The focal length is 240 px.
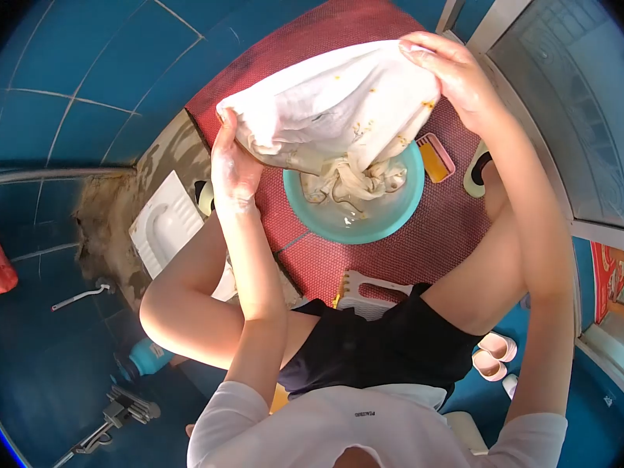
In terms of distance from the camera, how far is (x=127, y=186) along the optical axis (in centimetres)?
79.8

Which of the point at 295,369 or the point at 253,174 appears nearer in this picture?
the point at 253,174

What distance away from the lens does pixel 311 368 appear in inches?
14.92

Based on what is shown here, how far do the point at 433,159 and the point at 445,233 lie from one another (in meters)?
0.221

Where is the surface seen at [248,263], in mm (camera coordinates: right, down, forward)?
(-89, 40, 325)

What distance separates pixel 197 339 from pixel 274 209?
49.2cm

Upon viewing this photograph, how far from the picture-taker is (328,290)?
2.384 feet

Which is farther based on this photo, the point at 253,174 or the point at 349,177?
the point at 349,177

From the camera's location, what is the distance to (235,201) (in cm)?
28.7

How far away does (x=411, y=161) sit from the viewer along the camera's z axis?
0.524 metres

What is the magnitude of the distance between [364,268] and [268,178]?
1.315 feet

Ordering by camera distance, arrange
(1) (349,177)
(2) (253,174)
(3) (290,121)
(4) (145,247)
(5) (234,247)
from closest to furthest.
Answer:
(3) (290,121) < (2) (253,174) < (5) (234,247) < (1) (349,177) < (4) (145,247)

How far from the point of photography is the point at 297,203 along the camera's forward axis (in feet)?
1.899

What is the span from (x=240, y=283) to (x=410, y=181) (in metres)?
0.453

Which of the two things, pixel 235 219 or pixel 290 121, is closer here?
pixel 290 121

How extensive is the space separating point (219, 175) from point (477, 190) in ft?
2.167

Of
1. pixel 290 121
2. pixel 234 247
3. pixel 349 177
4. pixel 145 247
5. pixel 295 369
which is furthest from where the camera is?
pixel 145 247

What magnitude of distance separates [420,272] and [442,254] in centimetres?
8.8

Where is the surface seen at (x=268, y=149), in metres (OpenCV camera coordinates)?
(-0.056, -0.108, 0.291)

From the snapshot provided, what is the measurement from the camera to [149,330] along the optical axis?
11.60 inches

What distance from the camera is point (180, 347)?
0.289 meters

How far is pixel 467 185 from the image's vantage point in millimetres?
576

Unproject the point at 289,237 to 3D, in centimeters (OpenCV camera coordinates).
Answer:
(-7.1, 1.0, 73.8)
